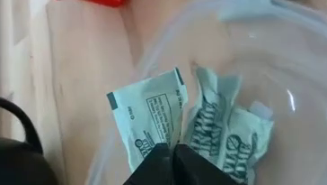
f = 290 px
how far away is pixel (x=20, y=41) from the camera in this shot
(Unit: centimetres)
33.3 centimetres
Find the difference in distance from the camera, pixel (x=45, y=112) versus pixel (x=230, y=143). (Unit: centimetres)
13.1 centimetres
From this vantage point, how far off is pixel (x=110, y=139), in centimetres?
21.2 centimetres
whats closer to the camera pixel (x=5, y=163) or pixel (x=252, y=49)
pixel (x=252, y=49)
